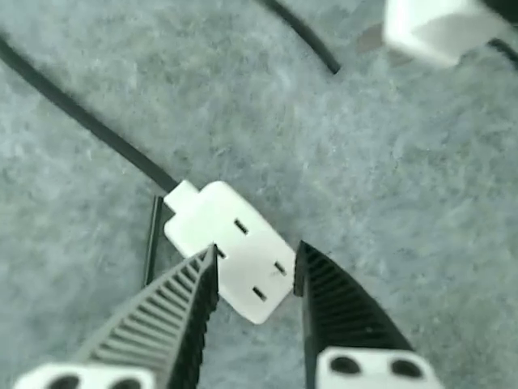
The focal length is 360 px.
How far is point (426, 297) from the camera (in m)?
0.182
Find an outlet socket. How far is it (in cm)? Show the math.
Pixel: (219, 218)
Opposite edges: (177, 187), (282, 299)
Apparent size = sqrt((282 - 177)^2 + (299 - 187)^2) = 154 px
Actual size: about 5.7 cm
Depth = focal length * actual size / apparent size = 360 * 5.7 / 154 = 13.3 cm
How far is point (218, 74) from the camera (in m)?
0.154
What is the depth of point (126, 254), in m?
0.136
